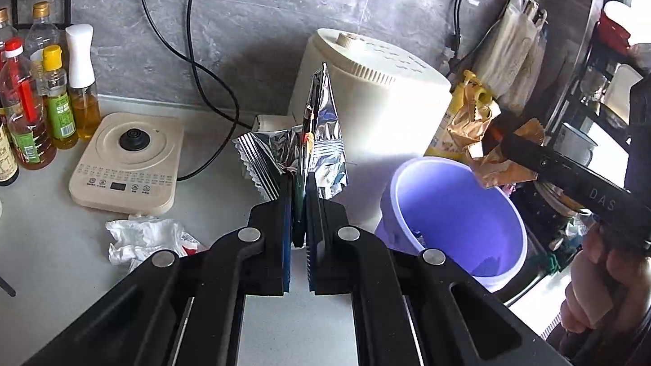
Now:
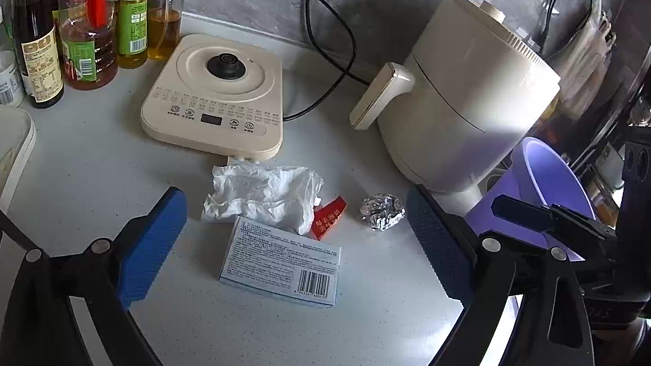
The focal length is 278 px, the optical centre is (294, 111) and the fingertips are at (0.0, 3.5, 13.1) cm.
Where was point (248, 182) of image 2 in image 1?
[132, 232]
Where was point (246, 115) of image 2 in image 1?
[145, 180]
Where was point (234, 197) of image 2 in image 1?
[126, 244]
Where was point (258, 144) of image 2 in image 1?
[153, 202]
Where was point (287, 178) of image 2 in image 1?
[158, 228]
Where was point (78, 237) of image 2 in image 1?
[34, 278]
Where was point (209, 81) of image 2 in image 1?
[120, 154]
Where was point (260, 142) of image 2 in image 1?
[154, 201]
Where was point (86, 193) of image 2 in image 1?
[38, 247]
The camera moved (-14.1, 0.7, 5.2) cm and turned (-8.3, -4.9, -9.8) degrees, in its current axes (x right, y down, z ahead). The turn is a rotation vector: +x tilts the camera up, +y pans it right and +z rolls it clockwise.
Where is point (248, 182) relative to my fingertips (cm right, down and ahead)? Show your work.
Same point in image 1: (132, 232)
Lens distortion: too large to triangulate
Depth ≈ 23.0 cm
Right of the camera ≈ -4.0 cm
Down from the camera ≈ 6.0 cm
Offset = (right, down, depth) − fingertips = (-4.0, 6.0, 23.0) − (0.0, 3.5, 13.1) = (-4.0, 2.5, 9.9) cm
Is that point where the fingertips would close? no
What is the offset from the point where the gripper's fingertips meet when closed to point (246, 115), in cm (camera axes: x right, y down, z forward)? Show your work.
Same point in image 1: (145, 180)
Lens distortion: too large to triangulate
Depth ≈ 33.4 cm
Right of the camera ≈ -5.9 cm
Down from the camera ≈ 0.4 cm
Offset = (right, down, depth) − fingertips = (-5.9, 0.4, 33.4) − (0.0, 3.5, 13.1) = (-5.9, -3.1, 20.3) cm
Is that point where the fingertips would close? no
